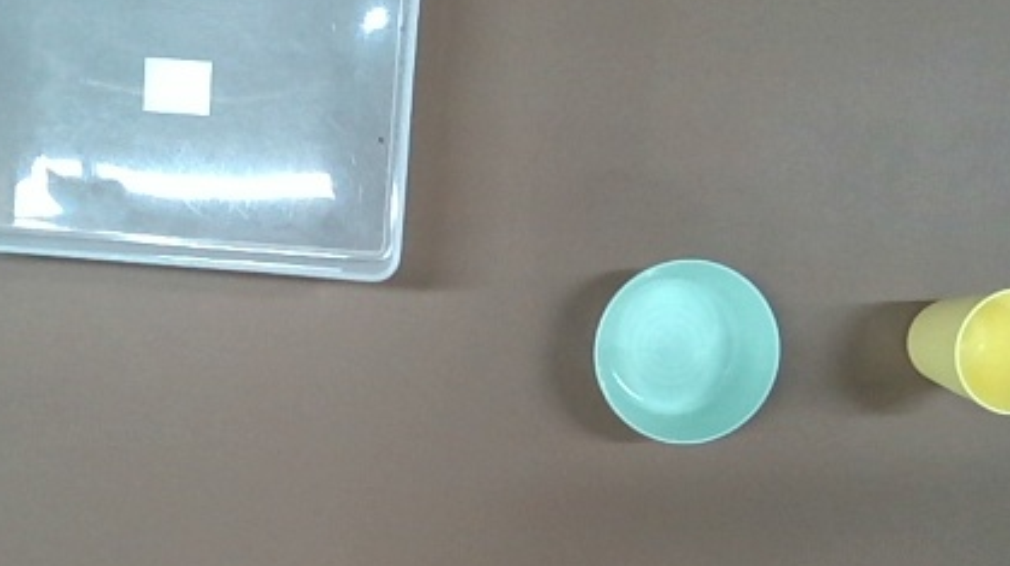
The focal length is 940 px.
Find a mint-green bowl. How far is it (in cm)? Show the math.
Position in the image: (685, 352)
Edge pixels: (594, 351), (779, 351)
Span in the image = 779 - 594 = 185 px
True span ≈ 12.1 cm
Depth = focal length * true span / span in the image = 940 * 12.1 / 185 = 61.5 cm
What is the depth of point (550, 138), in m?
0.630
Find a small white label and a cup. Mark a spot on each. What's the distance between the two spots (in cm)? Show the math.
Small white label: at (177, 83), depth ≈ 62.8 cm
Cup: at (1001, 348), depth ≈ 60.7 cm
Gap in the image plane ≈ 57.4 cm
Depth gap = 62.8 - 60.7 = 2.1 cm
Distance = sqrt(gap in the image plane^2 + depth gap^2) = sqrt(57.4^2 + 2.1^2) = 57.4 cm
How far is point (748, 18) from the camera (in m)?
0.620
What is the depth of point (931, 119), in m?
0.626
